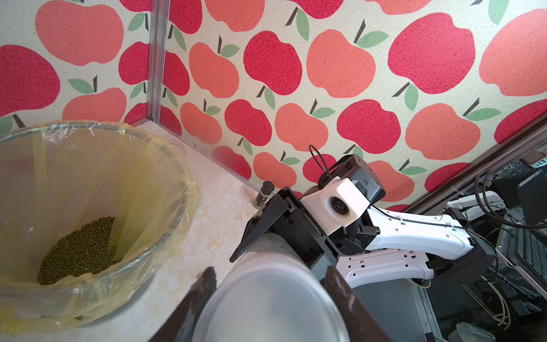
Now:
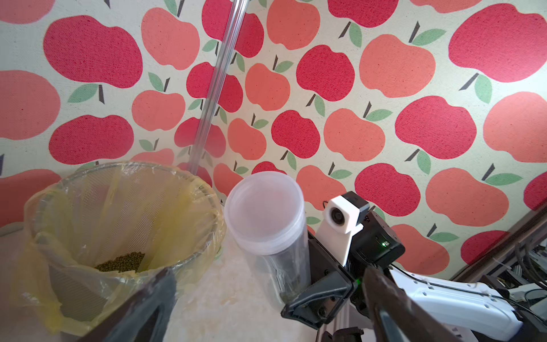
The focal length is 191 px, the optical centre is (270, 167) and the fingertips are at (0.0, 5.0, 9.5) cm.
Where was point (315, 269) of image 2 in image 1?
[299, 248]
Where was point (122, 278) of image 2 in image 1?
[75, 288]
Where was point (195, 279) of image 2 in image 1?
[172, 253]
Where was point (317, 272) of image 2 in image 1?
[301, 251]
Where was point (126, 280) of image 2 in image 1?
[80, 289]
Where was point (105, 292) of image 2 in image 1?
[54, 310]
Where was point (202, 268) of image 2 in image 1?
[178, 243]
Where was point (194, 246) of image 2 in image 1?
[164, 221]
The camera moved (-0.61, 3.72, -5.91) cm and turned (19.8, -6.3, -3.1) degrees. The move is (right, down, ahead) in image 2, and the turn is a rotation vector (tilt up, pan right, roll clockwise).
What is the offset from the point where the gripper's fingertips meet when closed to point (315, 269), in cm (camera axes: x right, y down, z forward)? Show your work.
In image 1: (299, 248)
Lens distortion: small
With the camera's turn undone = (299, 248) rotated by (-19.8, 6.3, 3.1) degrees = (324, 350)
Disparity in y = 350 − 269 = 81 px
Pixels from centre = 350 − 167 = 183 px
Depth = (focal length × move down − pixels from centre × move ahead) / disparity = (191 × 3.72 − 183 × (-5.91)) / 81 = (710.52 − (-1081.53)) / 81 = 1792.05 / 81 = 22.1 cm
Right of the camera ≈ 5.3 cm
Down from the camera ≈ 11.1 cm
From the fingertips = (right, down, depth) − fingertips = (5.3, 11.1, 22.1) − (0.0, 5.0, 9.5) = (5.3, 6.1, 12.6) cm
Between the fingers? no
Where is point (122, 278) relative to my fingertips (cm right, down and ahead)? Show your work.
In image 1: (75, 288)
Lens distortion: small
With the camera's turn undone = (75, 288) rotated by (-19.8, 6.3, 3.1) degrees = (52, 371)
Disparity in y = 371 − 278 = 93 px
Pixels from centre = 371 − 167 = 204 px
Depth = (focal length × move down − pixels from centre × move ahead) / disparity = (191 × 3.72 − 204 × (-5.91)) / 93 = (710.52 − (-1205.64)) / 93 = 1916.16 / 93 = 20.6 cm
Right of the camera ≈ -15.9 cm
Down from the camera ≈ 11.2 cm
From the fingertips = (right, down, depth) − fingertips = (-15.9, 11.2, 20.6) − (0.0, 5.0, 9.5) = (-15.9, 6.2, 11.1) cm
Between the fingers? no
